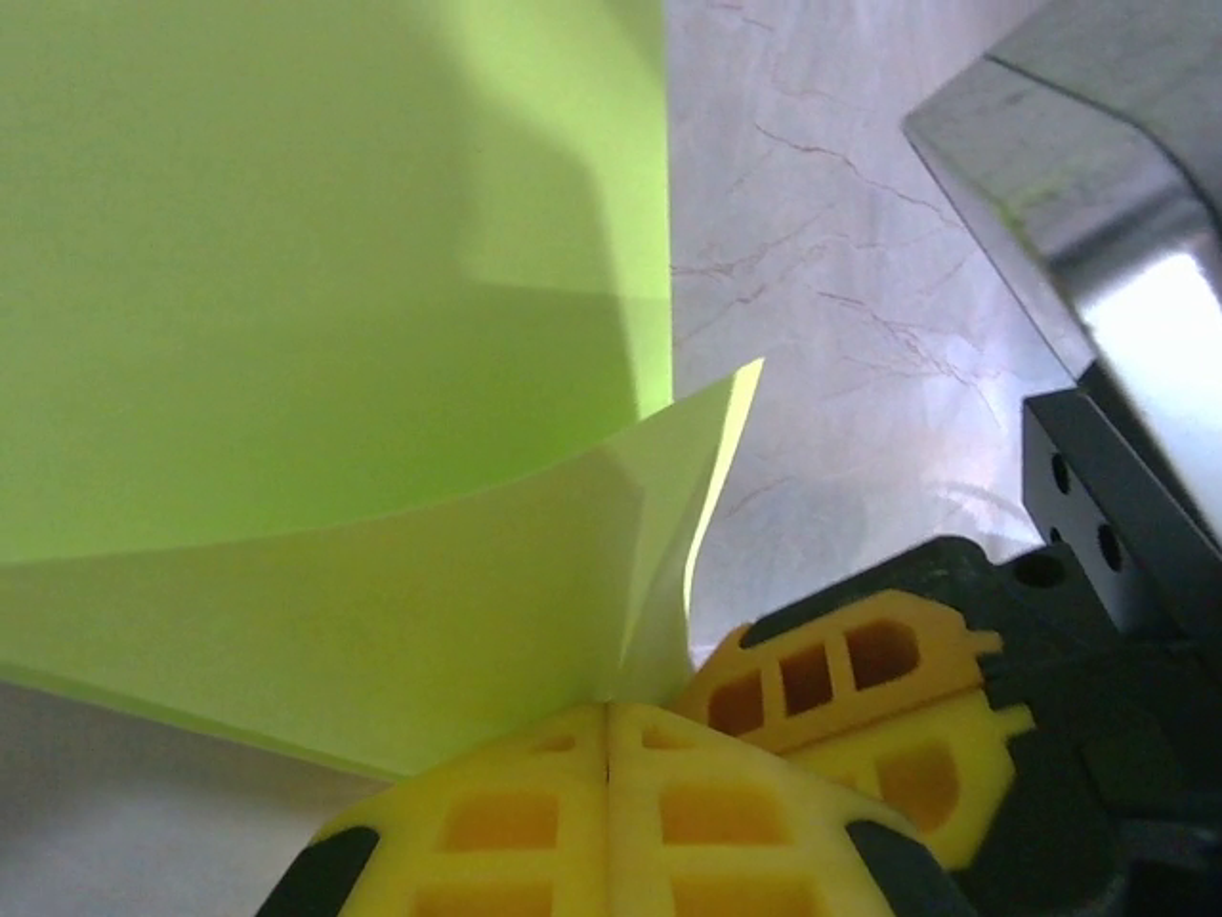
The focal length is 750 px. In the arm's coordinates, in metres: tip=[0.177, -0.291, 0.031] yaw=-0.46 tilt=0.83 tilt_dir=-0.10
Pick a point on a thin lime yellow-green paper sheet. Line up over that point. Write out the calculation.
Thin lime yellow-green paper sheet: pixel (340, 505)
Where the gripper would land: (529, 703)
Error right in the picture: about -0.027 m
Error up in the picture: about 0.034 m
Picture right, in the arm's axes = (cos(yaw), sin(yaw)) = (cos(-0.46), sin(-0.46)) = (0.896, -0.444)
Picture up, in the arm's axes = (-sin(yaw), cos(yaw)) = (0.444, 0.896)
Move = error right * picture right + error up * picture up = -0.027 * (0.896, -0.444) + 0.034 * (0.444, 0.896) = (-0.009, 0.042) m
Target = tip + move = (0.177, -0.291) + (-0.009, 0.042) = (0.168, -0.249) m
Length of the move = sqrt((-0.009)^2 + 0.042^2) = 0.043 m
Lined up to begin with (within 0.02 m)? 0.043 >= 0.02, so no
